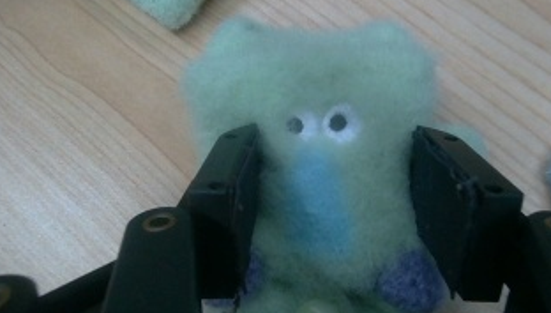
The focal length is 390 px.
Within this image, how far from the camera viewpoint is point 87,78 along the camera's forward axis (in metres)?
0.132

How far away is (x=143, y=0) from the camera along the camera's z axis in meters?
0.122

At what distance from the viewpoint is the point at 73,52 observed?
136mm

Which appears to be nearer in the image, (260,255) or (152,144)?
(260,255)

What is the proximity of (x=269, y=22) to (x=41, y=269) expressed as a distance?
0.105 m

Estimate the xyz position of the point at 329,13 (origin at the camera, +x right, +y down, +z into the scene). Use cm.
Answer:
(2.0, -5.2, 13.6)

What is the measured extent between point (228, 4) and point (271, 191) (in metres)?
0.083

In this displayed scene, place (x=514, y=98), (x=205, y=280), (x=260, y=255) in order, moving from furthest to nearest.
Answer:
(x=514, y=98) > (x=260, y=255) > (x=205, y=280)

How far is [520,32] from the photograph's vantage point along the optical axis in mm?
129

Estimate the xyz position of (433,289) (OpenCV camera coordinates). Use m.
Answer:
(0.033, 0.027, 0.079)

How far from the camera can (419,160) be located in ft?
0.272

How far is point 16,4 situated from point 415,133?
0.489 ft

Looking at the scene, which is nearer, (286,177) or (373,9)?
(286,177)

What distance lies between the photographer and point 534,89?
12.2 cm

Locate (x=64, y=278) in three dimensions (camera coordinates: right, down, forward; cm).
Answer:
(-5.9, 3.4, 11.2)

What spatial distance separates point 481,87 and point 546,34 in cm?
3.4

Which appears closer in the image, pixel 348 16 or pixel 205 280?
pixel 205 280

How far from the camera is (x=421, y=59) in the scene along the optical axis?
0.091 meters

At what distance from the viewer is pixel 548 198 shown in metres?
0.110

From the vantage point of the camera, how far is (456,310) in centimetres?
10.3

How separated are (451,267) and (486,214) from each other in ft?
0.044

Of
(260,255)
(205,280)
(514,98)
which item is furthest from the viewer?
(514,98)

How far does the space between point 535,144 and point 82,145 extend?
0.143 metres
